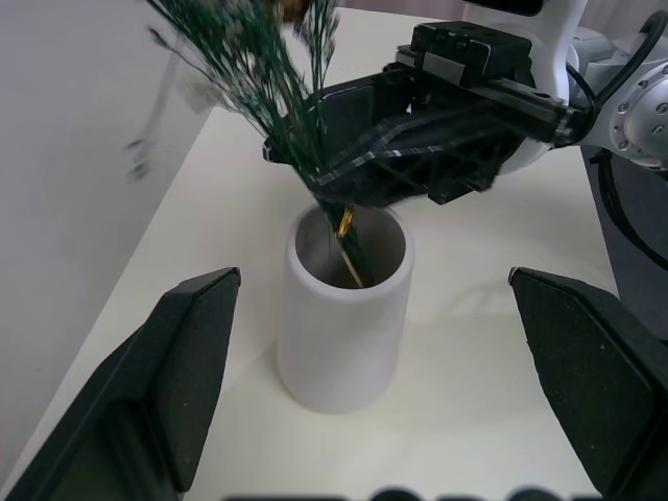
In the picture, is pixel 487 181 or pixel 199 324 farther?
pixel 487 181

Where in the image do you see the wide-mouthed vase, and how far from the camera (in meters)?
(344, 313), 0.190 meters

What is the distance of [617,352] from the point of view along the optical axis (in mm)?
66

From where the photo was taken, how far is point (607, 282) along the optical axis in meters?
0.342

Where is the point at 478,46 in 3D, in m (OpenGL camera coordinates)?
(0.048, 0.069, -0.135)

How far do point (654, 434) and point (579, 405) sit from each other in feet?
0.049

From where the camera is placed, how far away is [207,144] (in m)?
0.408

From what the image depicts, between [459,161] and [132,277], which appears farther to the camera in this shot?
[132,277]

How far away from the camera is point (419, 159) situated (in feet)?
0.372

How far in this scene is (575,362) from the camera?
0.076 m

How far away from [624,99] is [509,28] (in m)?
0.101

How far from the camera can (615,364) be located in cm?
6.6

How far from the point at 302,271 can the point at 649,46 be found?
200mm

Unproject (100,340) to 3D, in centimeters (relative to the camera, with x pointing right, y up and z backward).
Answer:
(-17.3, -6.6, -30.1)

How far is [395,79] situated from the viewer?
16.5 cm

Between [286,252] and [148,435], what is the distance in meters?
0.134

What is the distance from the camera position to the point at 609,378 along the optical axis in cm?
6.7

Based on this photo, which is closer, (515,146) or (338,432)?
(515,146)
